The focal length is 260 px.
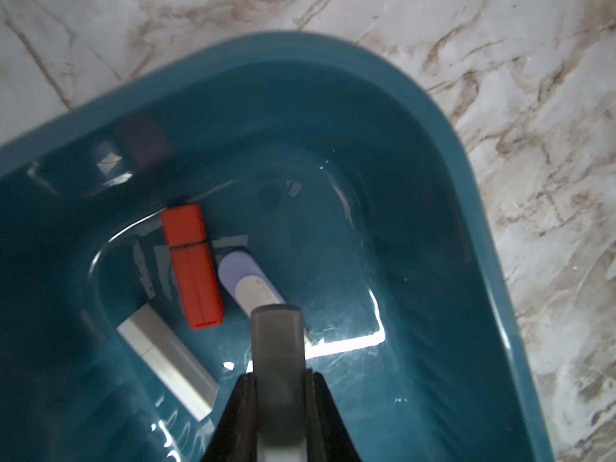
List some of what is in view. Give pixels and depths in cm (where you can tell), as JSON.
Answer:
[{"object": "white drive", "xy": [168, 360], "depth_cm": 11.2}, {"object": "red drive", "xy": [191, 268], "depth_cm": 11.2}, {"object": "grey usb flash drive", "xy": [278, 339]}, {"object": "lilac-and-white drive", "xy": [247, 280], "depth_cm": 11.6}]

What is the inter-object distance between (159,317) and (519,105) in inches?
7.75

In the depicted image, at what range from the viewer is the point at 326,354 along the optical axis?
5.27 inches

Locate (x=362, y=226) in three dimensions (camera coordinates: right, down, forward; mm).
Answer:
(25, -2, 126)

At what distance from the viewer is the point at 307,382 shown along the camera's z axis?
85mm

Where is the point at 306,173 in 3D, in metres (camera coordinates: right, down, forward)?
(-0.001, -0.024, 0.120)

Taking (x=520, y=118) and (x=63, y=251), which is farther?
(x=520, y=118)

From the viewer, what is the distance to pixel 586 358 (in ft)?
0.530

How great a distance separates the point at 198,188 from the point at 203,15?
6.9cm

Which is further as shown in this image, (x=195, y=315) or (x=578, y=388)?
(x=578, y=388)

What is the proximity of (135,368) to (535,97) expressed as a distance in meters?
0.229

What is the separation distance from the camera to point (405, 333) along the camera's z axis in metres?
0.136

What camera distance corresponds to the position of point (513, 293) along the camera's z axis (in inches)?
5.85

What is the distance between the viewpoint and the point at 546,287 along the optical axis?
0.496ft

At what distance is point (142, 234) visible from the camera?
0.112m

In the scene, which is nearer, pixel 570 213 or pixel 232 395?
pixel 232 395

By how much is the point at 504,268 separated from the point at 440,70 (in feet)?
0.322

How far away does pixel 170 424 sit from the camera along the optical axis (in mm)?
126
